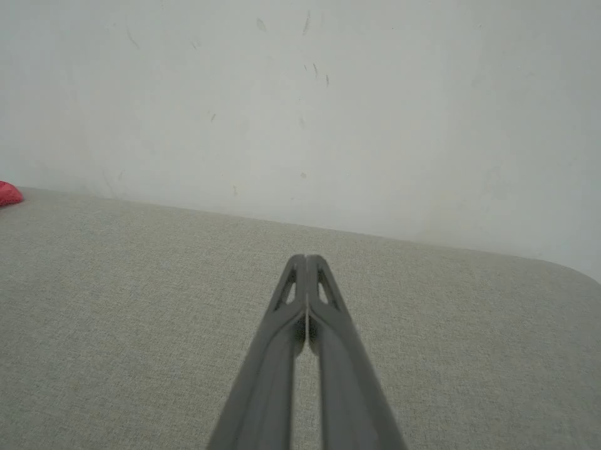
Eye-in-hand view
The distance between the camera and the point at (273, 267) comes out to 36.2 centimetres.
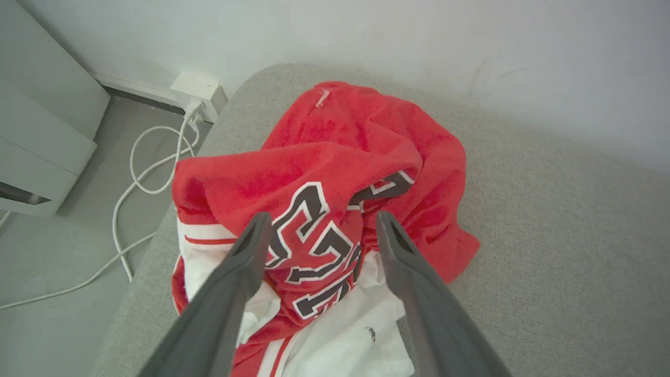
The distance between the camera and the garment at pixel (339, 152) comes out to 15.1 centimetres.
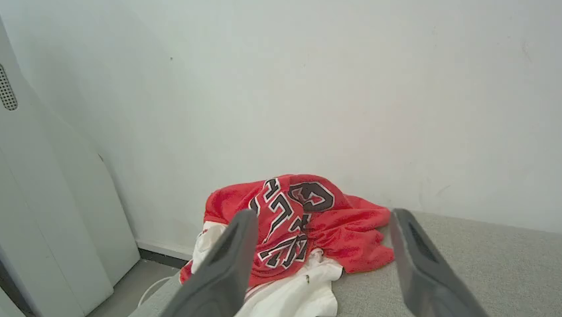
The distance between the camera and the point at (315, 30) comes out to 54.8 centimetres.
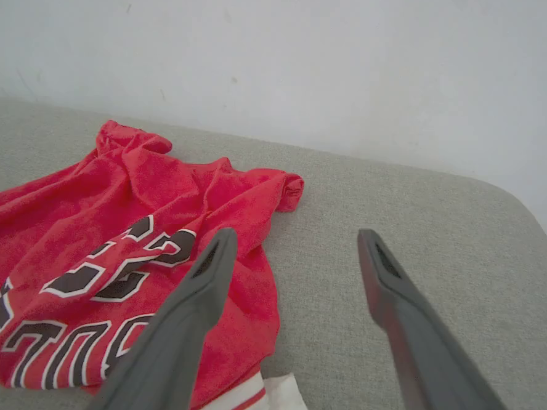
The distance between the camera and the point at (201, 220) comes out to 26.6 centimetres.
